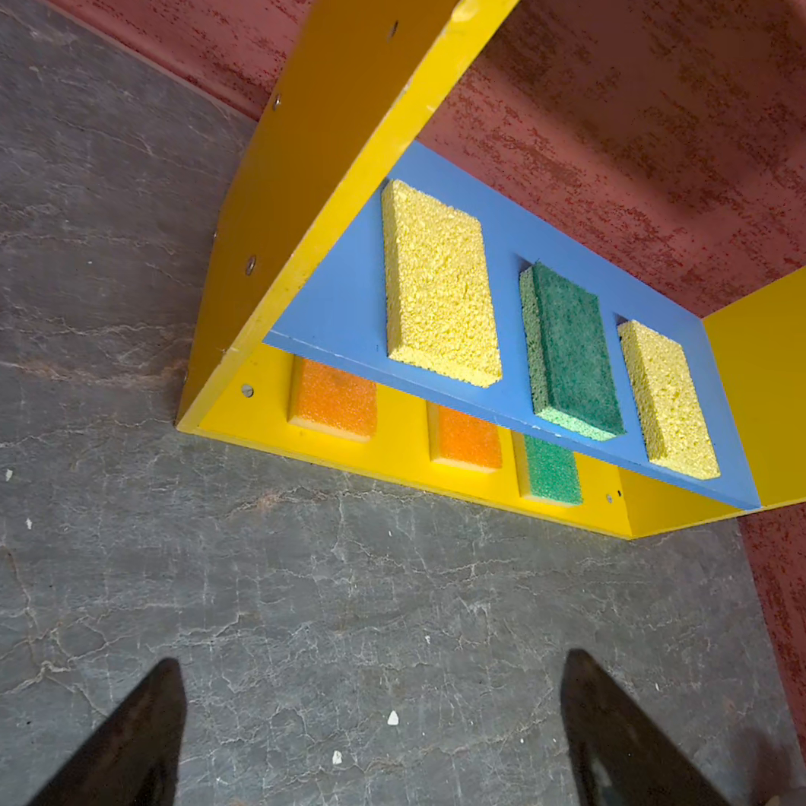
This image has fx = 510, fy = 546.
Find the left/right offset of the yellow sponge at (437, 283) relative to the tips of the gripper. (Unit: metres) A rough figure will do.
right: 0.04 metres
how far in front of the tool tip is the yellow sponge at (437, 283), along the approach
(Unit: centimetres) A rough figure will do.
25 centimetres
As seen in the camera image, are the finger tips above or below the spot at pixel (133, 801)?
above
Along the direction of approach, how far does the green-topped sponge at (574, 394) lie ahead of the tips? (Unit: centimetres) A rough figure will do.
24 centimetres
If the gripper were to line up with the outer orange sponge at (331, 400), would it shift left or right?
left
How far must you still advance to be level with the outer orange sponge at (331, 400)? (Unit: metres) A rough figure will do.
0.29 metres
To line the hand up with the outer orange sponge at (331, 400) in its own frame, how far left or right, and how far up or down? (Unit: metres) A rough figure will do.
left: 0.03 metres, down: 0.10 metres
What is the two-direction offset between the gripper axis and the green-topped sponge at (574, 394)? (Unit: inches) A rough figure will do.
right: 5 inches, down: 3 inches
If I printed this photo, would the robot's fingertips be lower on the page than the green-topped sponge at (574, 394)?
yes
